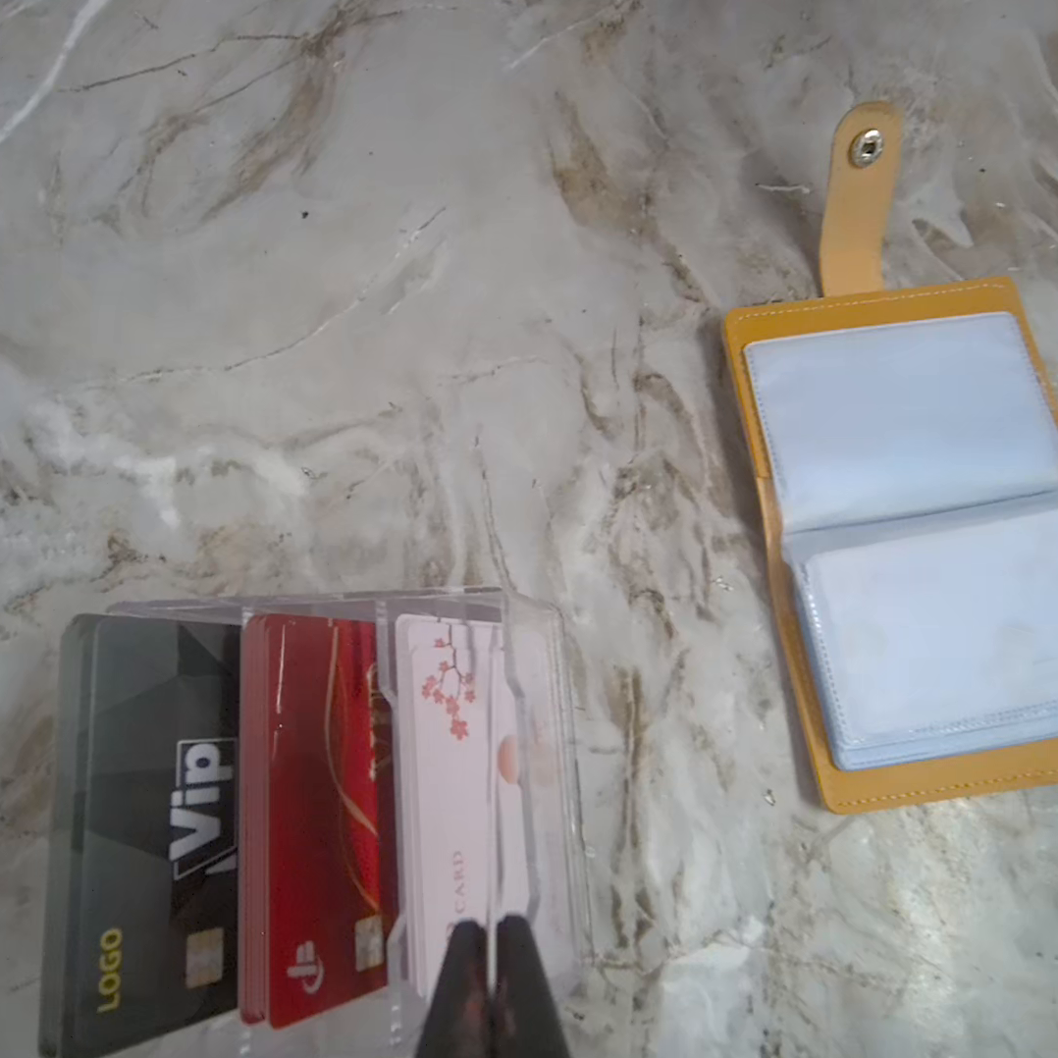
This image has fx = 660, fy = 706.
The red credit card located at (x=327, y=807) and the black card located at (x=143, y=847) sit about 41 mm from each other.
